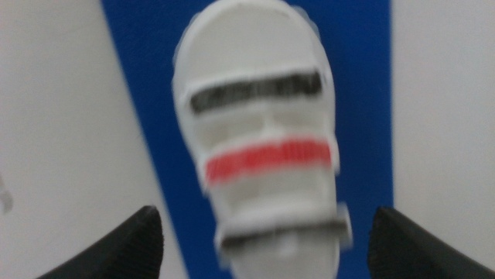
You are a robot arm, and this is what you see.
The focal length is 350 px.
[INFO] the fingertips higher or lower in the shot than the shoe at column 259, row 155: lower
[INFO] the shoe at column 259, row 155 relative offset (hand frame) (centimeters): 0.2 to the left, 2.7 up, 0.5 forward
